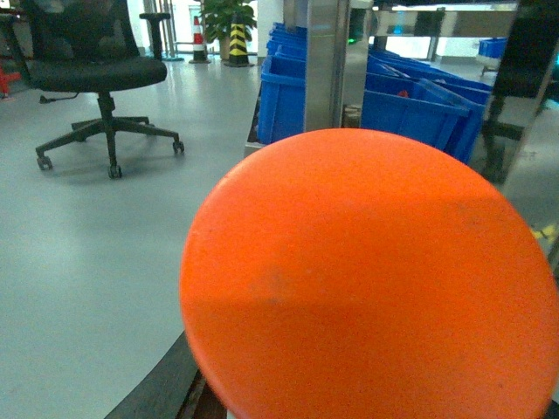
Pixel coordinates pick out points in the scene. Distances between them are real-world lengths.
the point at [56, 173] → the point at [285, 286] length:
178 centimetres
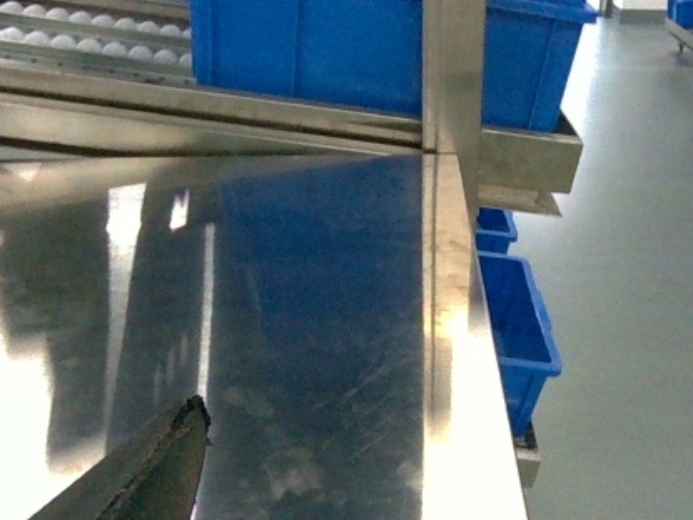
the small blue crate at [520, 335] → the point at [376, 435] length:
89 centimetres
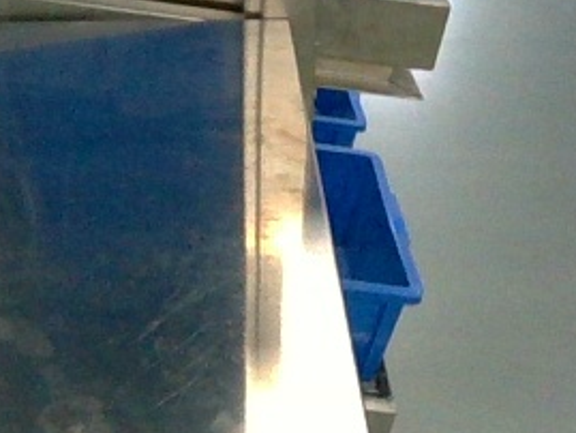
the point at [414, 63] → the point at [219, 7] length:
20 centimetres
